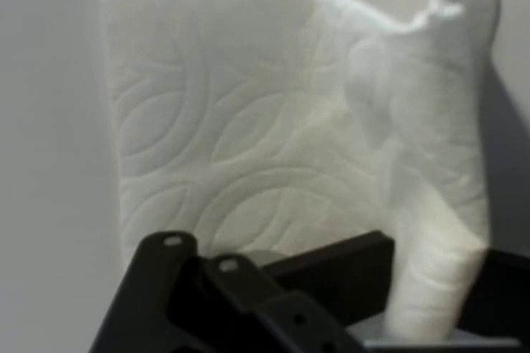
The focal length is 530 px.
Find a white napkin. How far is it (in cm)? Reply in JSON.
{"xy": [238, 108], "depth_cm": 14.2}
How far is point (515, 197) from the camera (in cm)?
14.5
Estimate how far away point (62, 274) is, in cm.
15.6
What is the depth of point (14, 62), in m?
0.139
